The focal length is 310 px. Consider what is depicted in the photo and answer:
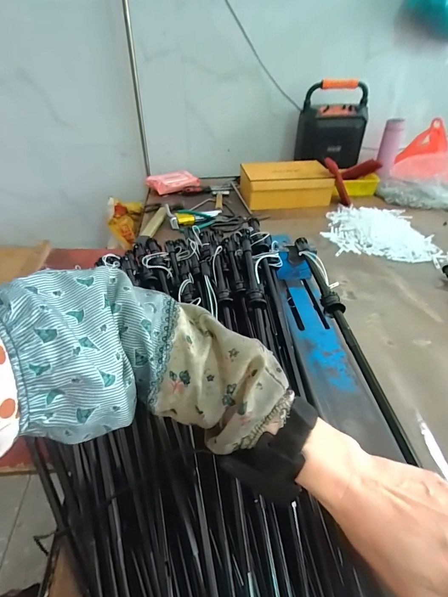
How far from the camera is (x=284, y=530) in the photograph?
0.290 meters

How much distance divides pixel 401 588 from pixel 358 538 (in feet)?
0.110

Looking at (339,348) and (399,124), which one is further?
(399,124)

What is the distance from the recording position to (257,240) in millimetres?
534

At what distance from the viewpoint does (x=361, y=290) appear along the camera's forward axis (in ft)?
2.320

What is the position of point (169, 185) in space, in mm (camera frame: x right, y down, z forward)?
(-198, -410, 1129)

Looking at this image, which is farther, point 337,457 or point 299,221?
point 299,221

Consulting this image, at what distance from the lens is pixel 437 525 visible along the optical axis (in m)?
0.198

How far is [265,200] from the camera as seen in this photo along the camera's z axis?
1.026 m

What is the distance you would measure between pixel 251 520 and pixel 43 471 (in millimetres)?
245

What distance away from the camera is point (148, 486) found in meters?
0.334

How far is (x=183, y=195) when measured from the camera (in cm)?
112.2

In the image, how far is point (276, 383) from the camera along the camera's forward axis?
24.7cm

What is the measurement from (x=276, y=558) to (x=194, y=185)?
1092 millimetres

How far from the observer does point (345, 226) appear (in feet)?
2.930

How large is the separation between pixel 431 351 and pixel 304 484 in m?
0.457

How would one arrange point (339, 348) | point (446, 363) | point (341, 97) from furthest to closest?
point (341, 97) > point (446, 363) > point (339, 348)

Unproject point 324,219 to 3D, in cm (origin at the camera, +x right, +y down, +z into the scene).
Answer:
(31.3, -24.8, 97.7)

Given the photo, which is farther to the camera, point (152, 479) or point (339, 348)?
point (339, 348)

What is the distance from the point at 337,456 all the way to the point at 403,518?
5.0cm

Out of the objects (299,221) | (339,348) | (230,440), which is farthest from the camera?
(299,221)

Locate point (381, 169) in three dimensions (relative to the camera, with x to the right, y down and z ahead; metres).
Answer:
(0.535, -0.440, 1.064)

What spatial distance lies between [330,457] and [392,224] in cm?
83.8
